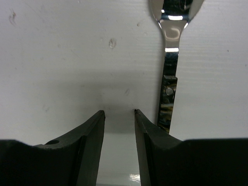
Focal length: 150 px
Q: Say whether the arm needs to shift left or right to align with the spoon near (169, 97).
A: Right.
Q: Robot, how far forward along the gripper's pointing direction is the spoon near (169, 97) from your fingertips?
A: 0.6 centimetres.
